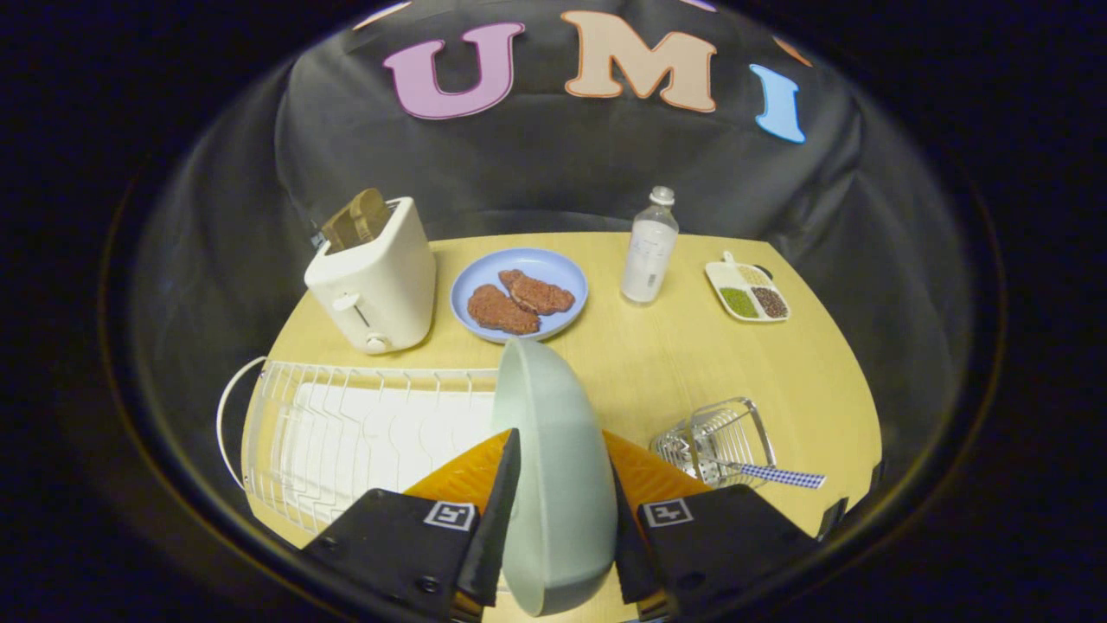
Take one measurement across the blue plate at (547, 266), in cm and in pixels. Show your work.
Actual span ~ 20.7 cm
Opposite edges: (450, 301), (587, 288)
Span in pixels = sqrt((587 - 450)**2 + (301 - 288)**2) = 138 px
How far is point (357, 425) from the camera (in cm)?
26.4
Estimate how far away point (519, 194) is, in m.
0.624
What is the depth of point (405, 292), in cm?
31.0
